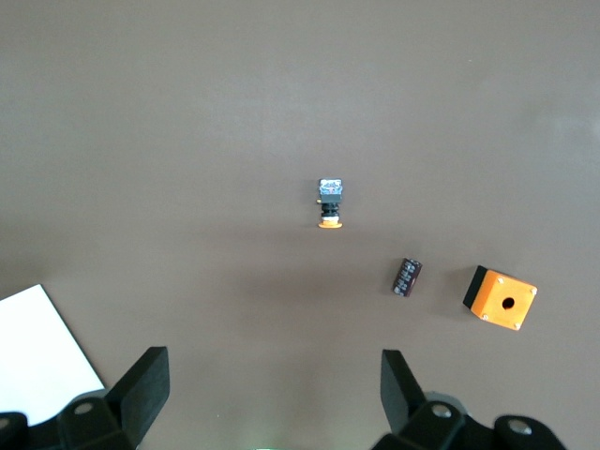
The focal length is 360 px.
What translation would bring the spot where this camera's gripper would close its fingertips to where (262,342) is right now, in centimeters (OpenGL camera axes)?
(-6.2, -15.0, -49.0)

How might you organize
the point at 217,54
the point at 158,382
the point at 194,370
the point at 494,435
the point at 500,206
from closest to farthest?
the point at 494,435
the point at 158,382
the point at 217,54
the point at 500,206
the point at 194,370

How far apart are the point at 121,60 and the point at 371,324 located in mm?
606

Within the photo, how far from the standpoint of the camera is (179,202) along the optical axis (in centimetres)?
60.8

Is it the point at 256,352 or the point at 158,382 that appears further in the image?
the point at 256,352

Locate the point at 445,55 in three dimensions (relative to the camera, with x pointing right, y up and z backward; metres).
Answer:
(0.228, 0.271, -0.572)

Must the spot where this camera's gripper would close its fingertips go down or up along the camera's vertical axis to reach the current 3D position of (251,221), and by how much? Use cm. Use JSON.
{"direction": "up", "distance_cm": 6.8}

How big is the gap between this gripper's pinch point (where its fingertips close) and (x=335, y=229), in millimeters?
464

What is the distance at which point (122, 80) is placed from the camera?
57.2cm

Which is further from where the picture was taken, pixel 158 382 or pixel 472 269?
pixel 472 269

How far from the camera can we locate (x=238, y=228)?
0.62 meters

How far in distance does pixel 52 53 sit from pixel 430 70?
0.60 metres

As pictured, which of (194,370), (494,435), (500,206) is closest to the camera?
(494,435)

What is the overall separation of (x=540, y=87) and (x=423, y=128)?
0.20 meters

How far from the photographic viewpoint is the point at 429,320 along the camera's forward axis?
0.65 metres

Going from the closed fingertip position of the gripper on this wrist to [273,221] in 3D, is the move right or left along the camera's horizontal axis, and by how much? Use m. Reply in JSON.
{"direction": "left", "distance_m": 0.038}

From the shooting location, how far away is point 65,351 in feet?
2.02

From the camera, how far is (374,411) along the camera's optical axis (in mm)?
682

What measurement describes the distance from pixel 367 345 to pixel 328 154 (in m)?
0.35

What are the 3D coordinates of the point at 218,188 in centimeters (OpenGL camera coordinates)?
(-13.9, 6.3, -60.5)

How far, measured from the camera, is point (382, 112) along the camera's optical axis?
0.59 m

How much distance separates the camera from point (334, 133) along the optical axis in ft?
1.94

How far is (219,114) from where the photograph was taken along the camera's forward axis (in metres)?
0.58

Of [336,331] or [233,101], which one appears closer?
[233,101]

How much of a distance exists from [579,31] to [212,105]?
593 millimetres

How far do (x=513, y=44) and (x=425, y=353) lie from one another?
0.54 m

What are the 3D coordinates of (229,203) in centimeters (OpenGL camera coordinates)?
(-12.3, 3.8, -61.0)
